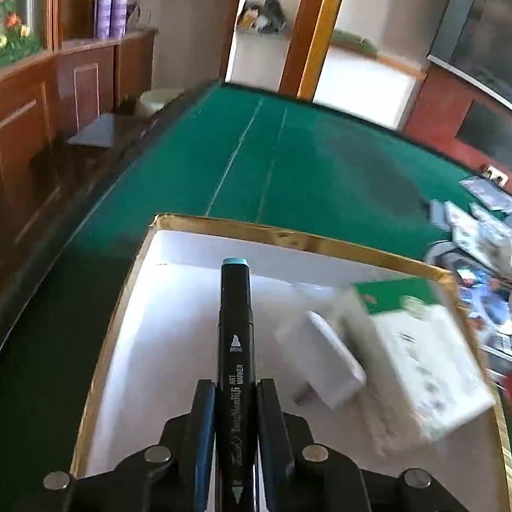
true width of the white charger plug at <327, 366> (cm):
2.9
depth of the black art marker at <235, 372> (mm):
119
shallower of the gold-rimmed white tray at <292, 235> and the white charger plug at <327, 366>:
white charger plug
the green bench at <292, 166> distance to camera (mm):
358
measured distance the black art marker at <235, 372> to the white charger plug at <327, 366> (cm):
6.3
